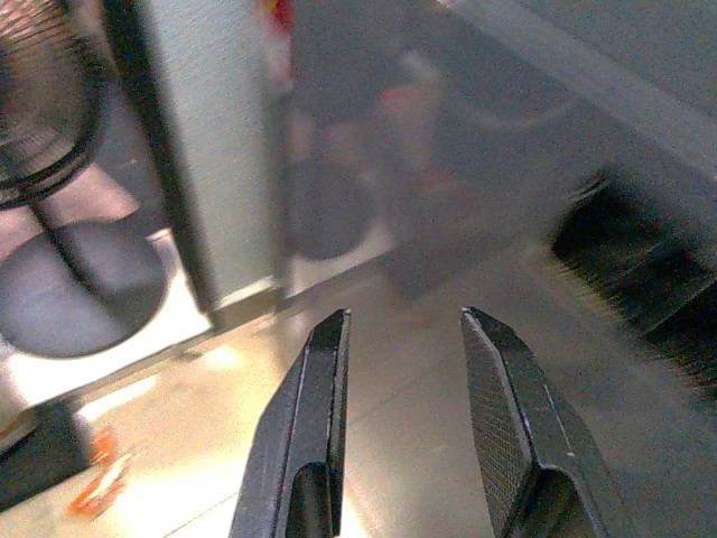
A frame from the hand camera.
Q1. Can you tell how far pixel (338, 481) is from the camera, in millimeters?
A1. roughly 73 mm

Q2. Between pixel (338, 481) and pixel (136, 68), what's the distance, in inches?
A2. roughly 21.4 in

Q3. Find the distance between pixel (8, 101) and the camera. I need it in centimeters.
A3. roughly 55.8 cm

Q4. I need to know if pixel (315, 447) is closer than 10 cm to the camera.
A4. yep

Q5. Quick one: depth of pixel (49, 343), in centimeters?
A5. roughly 80.4 cm

